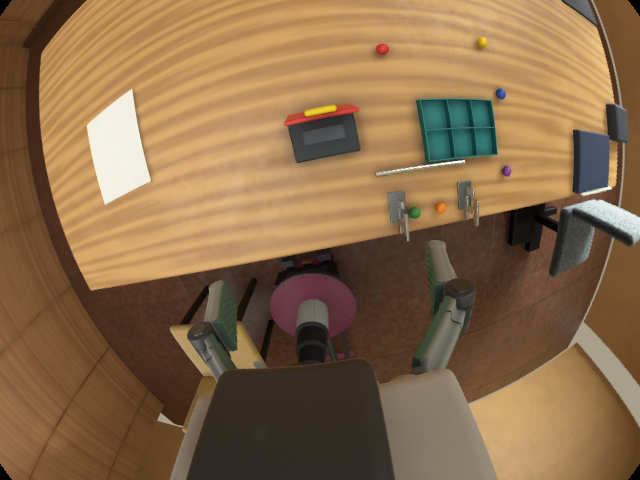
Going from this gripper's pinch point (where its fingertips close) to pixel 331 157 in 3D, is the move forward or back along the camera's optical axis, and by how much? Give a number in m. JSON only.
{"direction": "forward", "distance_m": 0.307}

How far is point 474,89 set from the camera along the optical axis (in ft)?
1.27

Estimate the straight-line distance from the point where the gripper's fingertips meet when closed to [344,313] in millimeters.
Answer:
1159

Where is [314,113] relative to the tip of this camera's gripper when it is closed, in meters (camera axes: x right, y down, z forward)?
(-0.012, -0.215, 0.163)

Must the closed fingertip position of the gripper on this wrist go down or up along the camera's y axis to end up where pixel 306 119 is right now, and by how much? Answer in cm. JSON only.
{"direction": "up", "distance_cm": 21.1}

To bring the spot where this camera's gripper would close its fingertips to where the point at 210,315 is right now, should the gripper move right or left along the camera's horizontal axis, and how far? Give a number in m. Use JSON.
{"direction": "left", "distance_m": 0.065}

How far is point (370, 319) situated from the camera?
1.60 m

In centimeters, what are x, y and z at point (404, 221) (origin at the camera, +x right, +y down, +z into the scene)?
(17.3, -3.8, 45.9)

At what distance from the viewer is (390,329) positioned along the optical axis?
1.64 metres

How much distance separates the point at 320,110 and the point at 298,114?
0.244 ft

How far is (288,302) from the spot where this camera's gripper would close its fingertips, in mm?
1114

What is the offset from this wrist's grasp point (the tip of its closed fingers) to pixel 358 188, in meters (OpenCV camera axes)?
(0.078, -0.135, 0.332)

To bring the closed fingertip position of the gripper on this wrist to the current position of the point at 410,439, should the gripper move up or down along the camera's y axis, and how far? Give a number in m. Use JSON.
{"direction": "down", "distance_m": 0.018}

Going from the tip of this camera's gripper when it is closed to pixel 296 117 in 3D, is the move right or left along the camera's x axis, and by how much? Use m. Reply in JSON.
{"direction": "left", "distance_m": 0.042}

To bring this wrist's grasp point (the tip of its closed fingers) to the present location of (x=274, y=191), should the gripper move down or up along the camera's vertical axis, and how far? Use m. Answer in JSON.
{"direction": "up", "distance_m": 0.129}

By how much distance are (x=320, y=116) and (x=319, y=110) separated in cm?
1.2

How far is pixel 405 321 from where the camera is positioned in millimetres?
1615

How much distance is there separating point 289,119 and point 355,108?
0.11 m

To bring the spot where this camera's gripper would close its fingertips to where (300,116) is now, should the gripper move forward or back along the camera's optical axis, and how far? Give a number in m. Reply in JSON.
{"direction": "forward", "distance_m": 0.188}

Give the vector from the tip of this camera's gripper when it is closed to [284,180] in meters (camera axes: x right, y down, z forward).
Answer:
(-0.079, -0.150, 0.325)
